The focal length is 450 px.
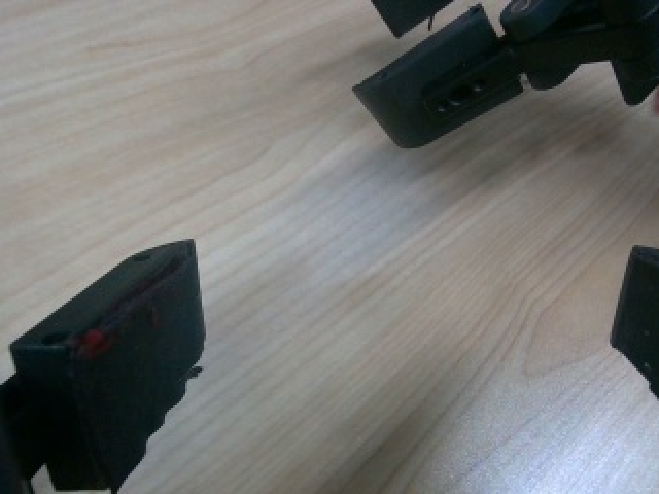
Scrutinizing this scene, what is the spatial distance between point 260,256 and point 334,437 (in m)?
0.07

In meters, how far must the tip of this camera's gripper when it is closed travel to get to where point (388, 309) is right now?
0.04

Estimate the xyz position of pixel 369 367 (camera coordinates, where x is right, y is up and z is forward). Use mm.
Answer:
(13, -39, 142)

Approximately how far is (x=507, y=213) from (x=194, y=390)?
0.13 metres

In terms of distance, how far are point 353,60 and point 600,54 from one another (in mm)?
142

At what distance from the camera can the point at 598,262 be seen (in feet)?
0.55

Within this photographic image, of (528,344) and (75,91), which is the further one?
(75,91)

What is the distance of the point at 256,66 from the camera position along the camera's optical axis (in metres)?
0.21

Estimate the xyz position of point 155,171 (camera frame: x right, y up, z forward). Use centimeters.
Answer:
(-6.6, 2.9, 17.8)

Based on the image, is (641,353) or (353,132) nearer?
(641,353)

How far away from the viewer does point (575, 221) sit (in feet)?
0.59

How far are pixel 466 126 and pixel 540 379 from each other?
0.12 m

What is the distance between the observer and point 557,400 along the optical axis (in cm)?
13.9

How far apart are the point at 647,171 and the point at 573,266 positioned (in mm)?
75

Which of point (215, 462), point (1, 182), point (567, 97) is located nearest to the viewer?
point (215, 462)

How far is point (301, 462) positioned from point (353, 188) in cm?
10.1

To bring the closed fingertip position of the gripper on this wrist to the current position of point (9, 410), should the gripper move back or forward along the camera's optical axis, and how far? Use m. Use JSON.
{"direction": "back", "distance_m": 0.053}

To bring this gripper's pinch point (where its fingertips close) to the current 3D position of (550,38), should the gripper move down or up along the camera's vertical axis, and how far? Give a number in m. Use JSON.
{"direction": "up", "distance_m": 0.058}

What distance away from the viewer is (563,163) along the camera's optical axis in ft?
0.64

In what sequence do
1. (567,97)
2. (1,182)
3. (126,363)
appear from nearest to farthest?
(126,363)
(1,182)
(567,97)

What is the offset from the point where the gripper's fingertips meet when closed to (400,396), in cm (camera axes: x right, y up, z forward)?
(0.3, -3.9, 2.6)

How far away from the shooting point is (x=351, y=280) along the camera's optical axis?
0.519 ft

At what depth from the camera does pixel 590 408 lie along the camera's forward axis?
0.14 metres

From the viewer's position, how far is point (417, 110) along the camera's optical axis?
12.4 centimetres

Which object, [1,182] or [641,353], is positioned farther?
[1,182]

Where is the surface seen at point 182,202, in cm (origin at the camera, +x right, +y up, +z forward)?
(-5.4, 1.6, 17.1)

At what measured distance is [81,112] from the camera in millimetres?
192
